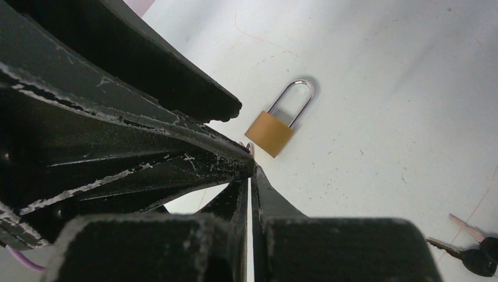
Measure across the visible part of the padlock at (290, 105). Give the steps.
Actual span ≈ 11.6 cm
Opposite edges: (259, 146), (309, 82)
Span in the image = √((309 - 259)² + (146 - 82)²) = 81 px
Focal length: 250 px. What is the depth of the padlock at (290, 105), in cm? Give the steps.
Distance from the camera = focal length · actual span / span in the image = 250 · 11.6 / 81 = 35.8 cm
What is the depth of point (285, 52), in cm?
39.0
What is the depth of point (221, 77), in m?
0.425
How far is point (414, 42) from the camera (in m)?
0.319
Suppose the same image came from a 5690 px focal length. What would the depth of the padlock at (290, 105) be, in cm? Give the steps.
Distance from the camera = focal length · actual span / span in the image = 5690 · 11.6 / 81 = 814.9 cm
